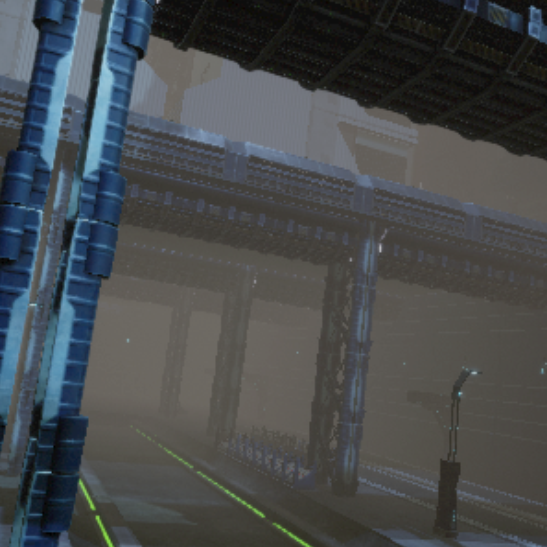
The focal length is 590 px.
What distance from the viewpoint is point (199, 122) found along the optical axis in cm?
5112

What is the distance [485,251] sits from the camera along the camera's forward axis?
29.9m

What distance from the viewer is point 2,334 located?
652 centimetres

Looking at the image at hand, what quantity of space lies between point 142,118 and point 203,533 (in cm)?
1557

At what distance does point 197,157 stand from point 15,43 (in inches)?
1236

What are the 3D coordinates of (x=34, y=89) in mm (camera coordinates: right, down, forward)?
(-2927, -2226, 7028)

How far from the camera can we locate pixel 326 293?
93.3 feet

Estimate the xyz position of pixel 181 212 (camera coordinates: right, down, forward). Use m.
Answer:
(-3.78, -2.40, 23.53)

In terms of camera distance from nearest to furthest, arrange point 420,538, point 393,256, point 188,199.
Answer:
point 420,538 → point 188,199 → point 393,256

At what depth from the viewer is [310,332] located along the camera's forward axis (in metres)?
58.0

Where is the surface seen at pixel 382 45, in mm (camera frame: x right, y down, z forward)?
(1775, -3810, 10166)

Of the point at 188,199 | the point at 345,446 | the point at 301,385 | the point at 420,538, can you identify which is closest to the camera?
the point at 420,538

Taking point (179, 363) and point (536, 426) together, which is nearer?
point (536, 426)

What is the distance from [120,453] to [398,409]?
66.1 feet

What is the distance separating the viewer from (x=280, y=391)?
6160 cm

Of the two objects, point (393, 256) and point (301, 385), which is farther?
point (301, 385)

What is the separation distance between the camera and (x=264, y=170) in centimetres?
2450

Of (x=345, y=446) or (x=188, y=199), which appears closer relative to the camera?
(x=188, y=199)

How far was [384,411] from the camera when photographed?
147ft

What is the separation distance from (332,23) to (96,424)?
44941 millimetres

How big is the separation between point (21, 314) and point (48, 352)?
8.74 feet

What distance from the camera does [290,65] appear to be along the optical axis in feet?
36.8

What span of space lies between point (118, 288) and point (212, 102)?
18.3 m
